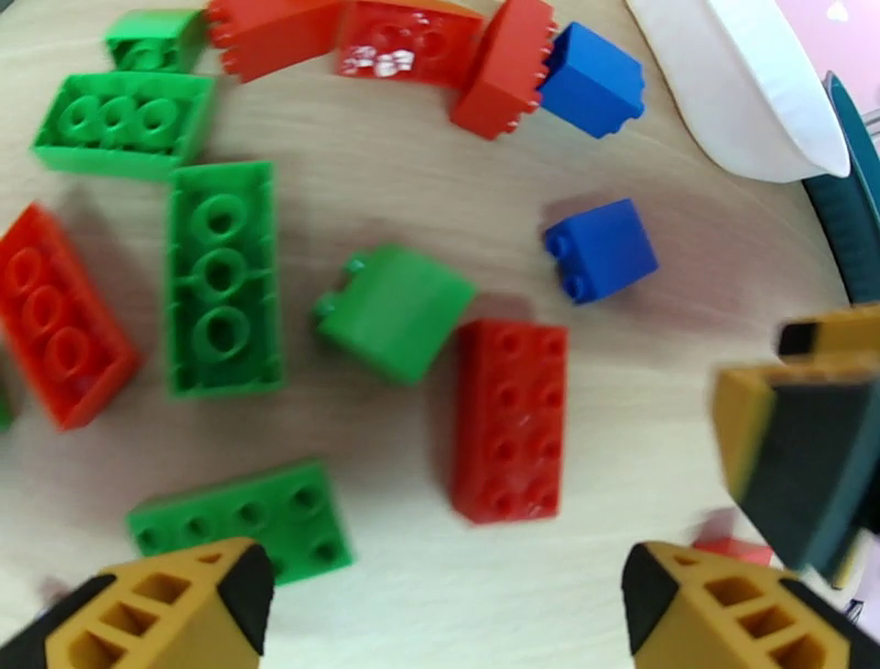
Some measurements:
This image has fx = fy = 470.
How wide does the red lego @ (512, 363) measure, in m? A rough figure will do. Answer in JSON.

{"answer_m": 0.03}

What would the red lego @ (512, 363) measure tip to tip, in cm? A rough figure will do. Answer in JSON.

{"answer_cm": 6}

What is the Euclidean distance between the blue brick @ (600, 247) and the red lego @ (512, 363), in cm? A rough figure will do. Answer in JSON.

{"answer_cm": 6}

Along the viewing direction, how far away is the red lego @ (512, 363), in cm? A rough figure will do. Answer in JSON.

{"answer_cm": 14}

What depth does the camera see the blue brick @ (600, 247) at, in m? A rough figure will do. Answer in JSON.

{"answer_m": 0.16}

